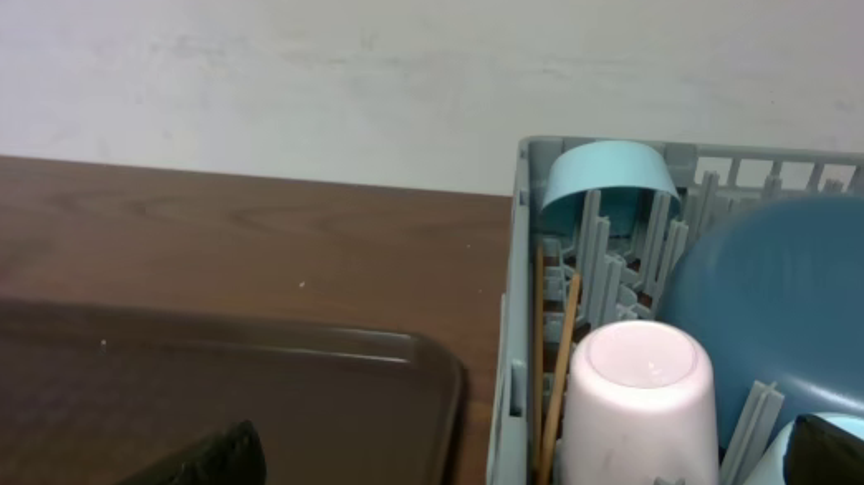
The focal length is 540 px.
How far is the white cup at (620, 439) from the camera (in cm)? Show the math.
Real size ≈ 6.2 cm
Opposite edges: (561, 439), (717, 439)
Size in pixels = 717 − 561 = 156 px
Distance from the camera = focal length × real size ÷ size in pixels = 540 × 6.2 ÷ 156 = 21.5 cm
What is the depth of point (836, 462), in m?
0.08
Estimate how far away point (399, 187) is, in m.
0.63
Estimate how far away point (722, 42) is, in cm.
51.8
